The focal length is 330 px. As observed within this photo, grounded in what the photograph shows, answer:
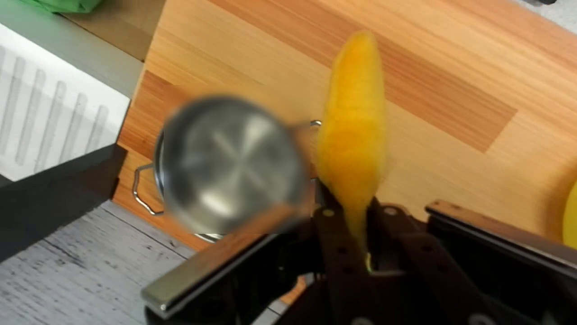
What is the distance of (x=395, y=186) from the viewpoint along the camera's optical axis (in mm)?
221

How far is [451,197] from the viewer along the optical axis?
21.5 centimetres

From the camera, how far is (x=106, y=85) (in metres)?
0.246

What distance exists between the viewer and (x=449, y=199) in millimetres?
216

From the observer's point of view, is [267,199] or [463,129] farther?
[267,199]

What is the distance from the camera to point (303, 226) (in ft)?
0.402

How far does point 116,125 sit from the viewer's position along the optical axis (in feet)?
0.825

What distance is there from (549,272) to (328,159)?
3.31 inches

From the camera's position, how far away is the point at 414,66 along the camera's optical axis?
0.198m

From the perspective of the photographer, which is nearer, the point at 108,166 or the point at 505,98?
the point at 505,98

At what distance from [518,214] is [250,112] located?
18.3 cm

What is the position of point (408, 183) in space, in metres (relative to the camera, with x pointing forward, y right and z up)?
(0.218, 0.079, -0.014)

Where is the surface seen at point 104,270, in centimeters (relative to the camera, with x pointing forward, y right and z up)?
(21.2, -11.8, -6.8)

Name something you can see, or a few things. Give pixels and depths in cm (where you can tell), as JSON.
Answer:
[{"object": "shiny steel pot", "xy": [234, 153], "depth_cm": 23.2}, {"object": "carrot plushie", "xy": [356, 113]}]

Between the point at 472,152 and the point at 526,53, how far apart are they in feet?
0.202

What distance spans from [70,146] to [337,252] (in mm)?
254

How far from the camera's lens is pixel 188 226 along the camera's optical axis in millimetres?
232

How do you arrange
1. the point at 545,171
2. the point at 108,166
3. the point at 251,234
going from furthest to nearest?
the point at 108,166
the point at 545,171
the point at 251,234
